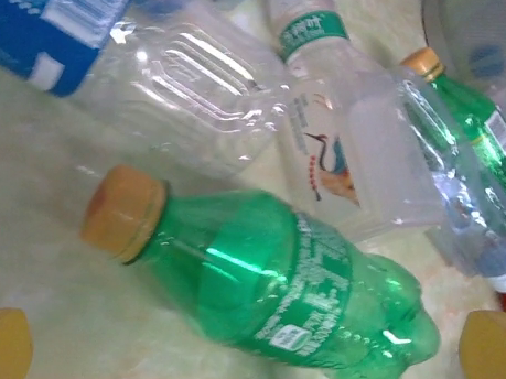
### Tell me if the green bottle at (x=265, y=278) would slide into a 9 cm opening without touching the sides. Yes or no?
yes

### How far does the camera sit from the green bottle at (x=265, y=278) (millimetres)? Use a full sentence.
The green bottle at (x=265, y=278) is at a depth of 144 mm.

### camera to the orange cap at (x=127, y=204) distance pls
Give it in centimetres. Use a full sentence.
In camera coordinates, the orange cap at (x=127, y=204) has a depth of 13.6 cm.

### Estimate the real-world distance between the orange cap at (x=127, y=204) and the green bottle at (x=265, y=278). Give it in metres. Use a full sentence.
The vector from the orange cap at (x=127, y=204) to the green bottle at (x=265, y=278) has a length of 0.051 m.

